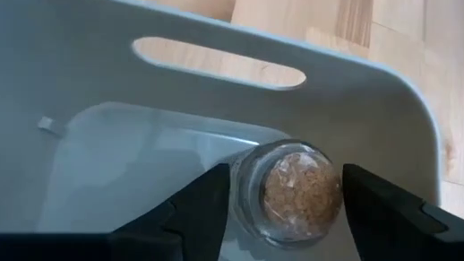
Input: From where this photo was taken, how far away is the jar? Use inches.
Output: 3.7 inches
